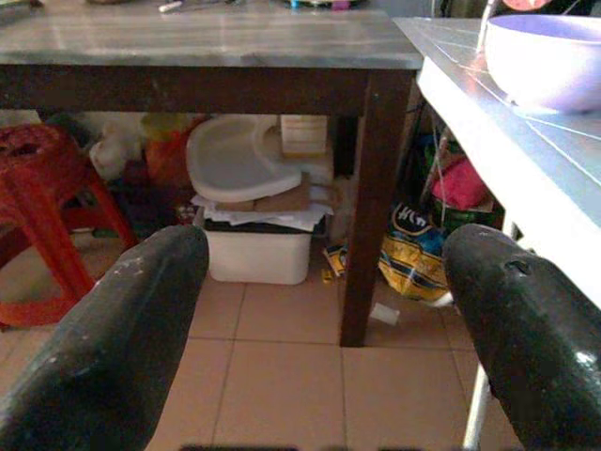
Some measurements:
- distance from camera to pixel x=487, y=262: 8.1 cm.
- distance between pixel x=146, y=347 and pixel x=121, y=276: 1.3 cm.
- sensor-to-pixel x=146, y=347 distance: 6.5 cm.
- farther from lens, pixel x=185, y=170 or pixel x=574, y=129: Pixel x=185, y=170.
